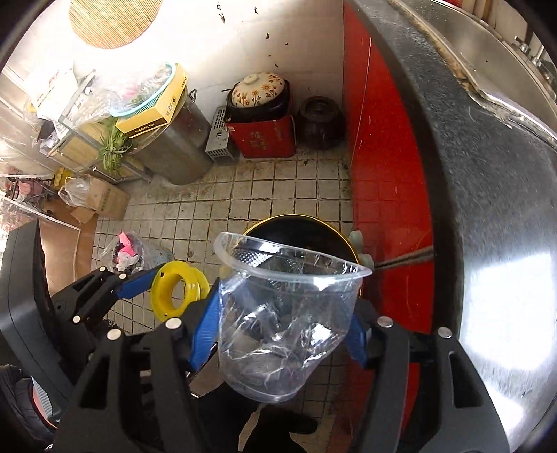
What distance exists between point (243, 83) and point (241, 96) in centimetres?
6.7

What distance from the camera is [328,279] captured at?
0.08 metres

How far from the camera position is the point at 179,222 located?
999 mm

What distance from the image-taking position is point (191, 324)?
0.08m

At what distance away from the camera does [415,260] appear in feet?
0.66

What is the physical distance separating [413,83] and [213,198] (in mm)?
977

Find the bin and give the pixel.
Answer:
[299,229]

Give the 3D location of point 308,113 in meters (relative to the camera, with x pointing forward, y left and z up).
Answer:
(0.777, -0.118, 0.466)

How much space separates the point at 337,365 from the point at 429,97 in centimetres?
89.9

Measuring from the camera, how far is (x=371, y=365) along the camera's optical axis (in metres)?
0.06

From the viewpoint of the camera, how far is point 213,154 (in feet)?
2.99

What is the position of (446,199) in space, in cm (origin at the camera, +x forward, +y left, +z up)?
(8.9, -9.0, 1.6)

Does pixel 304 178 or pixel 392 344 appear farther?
pixel 304 178

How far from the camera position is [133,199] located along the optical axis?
112.2cm

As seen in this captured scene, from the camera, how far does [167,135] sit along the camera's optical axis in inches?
28.01

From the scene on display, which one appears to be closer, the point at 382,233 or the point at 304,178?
the point at 382,233

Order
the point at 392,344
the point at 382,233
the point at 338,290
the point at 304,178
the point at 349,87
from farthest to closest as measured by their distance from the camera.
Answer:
the point at 304,178
the point at 349,87
the point at 382,233
the point at 338,290
the point at 392,344

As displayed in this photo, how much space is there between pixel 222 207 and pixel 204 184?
7.00 inches
